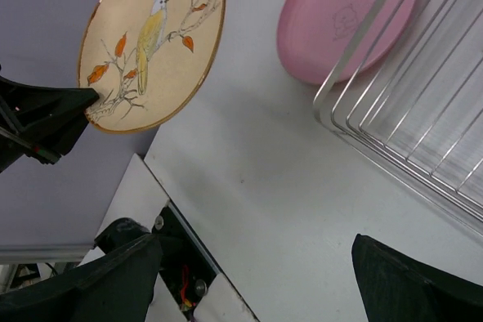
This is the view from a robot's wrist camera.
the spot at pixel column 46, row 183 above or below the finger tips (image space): above
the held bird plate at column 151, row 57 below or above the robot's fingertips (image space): above
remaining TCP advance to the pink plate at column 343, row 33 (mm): 372
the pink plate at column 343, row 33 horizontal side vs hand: right
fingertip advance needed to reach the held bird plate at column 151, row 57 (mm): 231
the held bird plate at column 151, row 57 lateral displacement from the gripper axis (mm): left by 105
